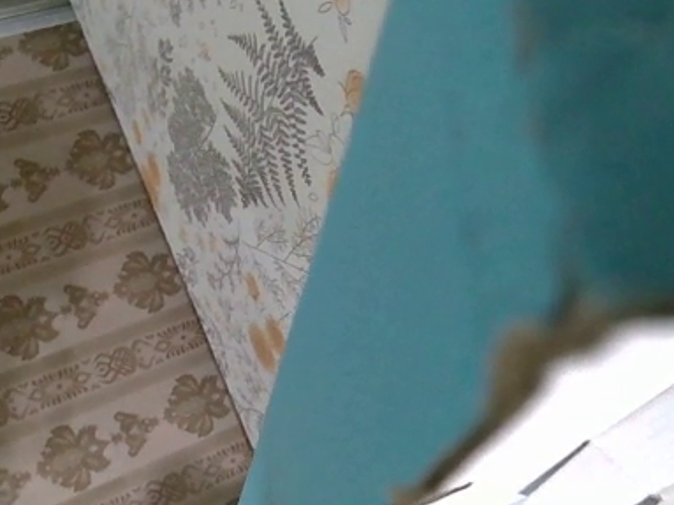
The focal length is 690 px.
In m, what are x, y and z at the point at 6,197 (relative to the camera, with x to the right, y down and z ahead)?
(-0.339, -0.057, 0.679)

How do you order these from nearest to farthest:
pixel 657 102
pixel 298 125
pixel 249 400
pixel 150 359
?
pixel 657 102 → pixel 298 125 → pixel 249 400 → pixel 150 359

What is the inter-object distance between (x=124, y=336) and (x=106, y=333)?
0.018m

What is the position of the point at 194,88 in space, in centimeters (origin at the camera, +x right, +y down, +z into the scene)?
(-9.5, -10.8, 45.9)

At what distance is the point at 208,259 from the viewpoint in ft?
1.843

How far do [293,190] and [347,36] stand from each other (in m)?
0.110

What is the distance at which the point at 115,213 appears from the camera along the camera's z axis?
72.1cm

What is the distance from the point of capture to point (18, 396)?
0.642 m

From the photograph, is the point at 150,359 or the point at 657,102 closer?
the point at 657,102

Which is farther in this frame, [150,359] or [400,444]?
[150,359]

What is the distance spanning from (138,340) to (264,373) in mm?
228

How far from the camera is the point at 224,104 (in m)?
0.424

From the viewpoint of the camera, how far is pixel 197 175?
1.682 ft

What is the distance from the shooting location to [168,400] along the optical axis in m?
0.699

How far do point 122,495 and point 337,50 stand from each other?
533mm

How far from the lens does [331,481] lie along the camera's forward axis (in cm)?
6.6

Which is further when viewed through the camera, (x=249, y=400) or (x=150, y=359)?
(x=150, y=359)

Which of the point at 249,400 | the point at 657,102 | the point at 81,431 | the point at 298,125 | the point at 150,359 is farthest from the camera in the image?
the point at 150,359

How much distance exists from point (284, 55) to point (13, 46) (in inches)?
20.01

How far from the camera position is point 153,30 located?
1.600 ft

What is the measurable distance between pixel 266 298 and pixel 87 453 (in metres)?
0.321

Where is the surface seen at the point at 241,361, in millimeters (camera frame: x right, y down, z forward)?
(-80, 92, 572)

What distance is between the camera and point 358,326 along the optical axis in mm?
64
